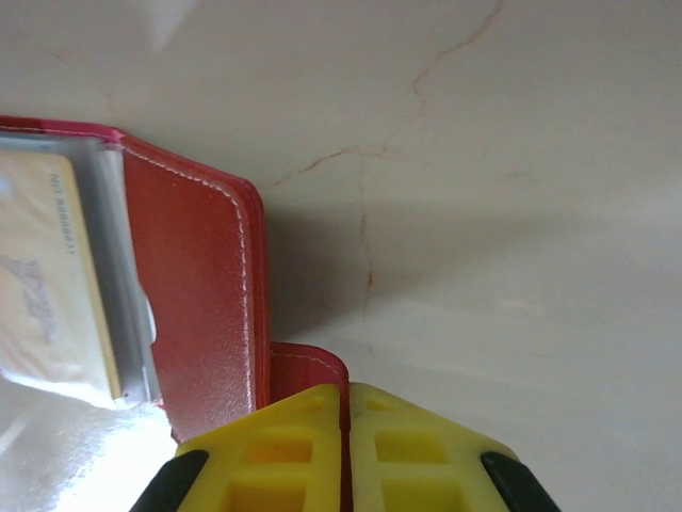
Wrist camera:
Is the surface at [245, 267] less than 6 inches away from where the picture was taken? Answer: Yes.
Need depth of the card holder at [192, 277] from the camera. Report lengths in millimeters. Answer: 111 millimeters.
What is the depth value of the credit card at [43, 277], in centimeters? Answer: 12.6 centimeters.
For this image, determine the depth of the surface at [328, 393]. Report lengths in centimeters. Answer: 8.4 centimeters.
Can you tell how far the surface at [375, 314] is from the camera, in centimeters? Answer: 11.7 centimeters.
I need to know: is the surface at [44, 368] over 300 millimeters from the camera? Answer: No.
